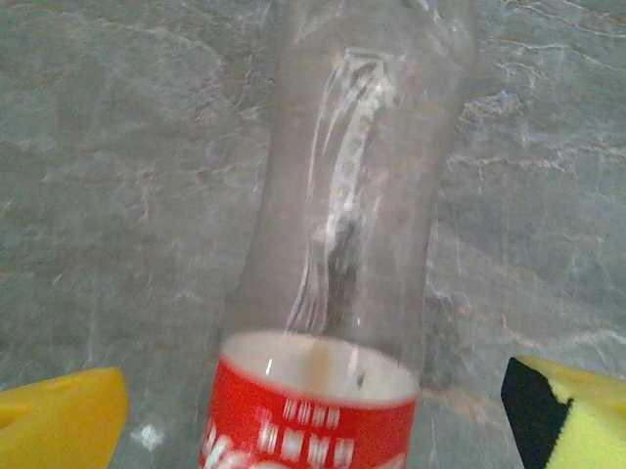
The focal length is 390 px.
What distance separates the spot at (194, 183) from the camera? About 160 mm from the camera.
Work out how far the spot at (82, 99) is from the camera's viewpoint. About 166 mm from the camera.
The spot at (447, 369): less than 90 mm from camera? No.
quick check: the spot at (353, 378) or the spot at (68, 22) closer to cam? The spot at (353, 378) is in front.
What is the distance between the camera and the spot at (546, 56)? Close to 149 mm.
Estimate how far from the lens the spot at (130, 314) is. I'd say 160 mm.
